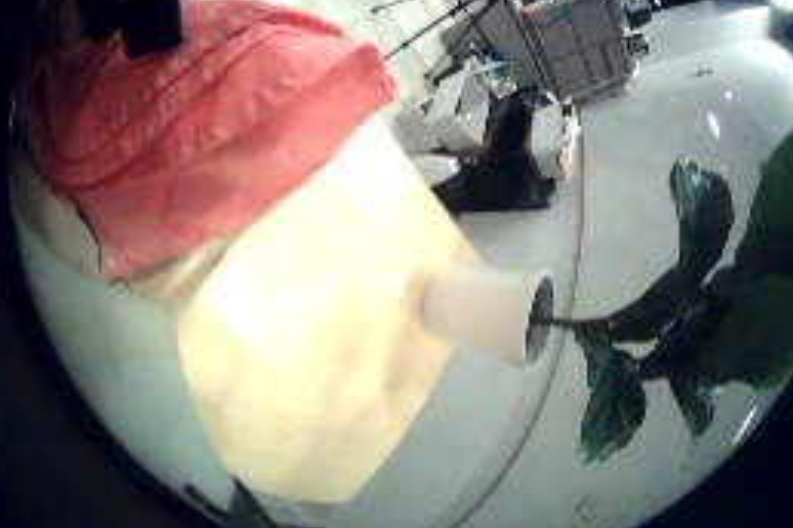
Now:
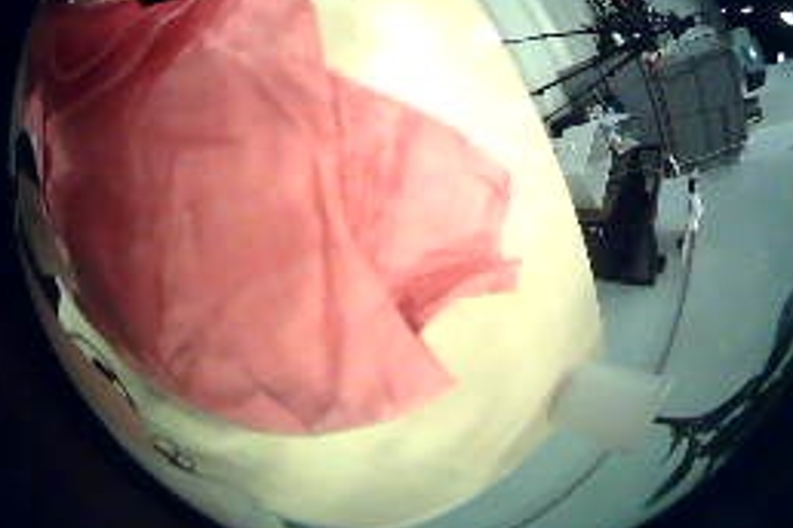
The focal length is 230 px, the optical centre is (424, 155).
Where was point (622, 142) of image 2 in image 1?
[500, 86]
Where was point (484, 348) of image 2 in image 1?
[275, 219]
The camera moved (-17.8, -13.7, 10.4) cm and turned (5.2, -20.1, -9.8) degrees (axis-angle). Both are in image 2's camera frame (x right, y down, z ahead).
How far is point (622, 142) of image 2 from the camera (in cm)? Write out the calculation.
Same point in image 1: (500, 86)
Lens distortion: too large to triangulate
Estimated depth ≈ 130.0 cm
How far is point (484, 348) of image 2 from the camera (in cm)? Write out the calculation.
Same point in image 1: (275, 219)
Lens distortion: too large to triangulate
Estimated depth ≈ 21.1 cm
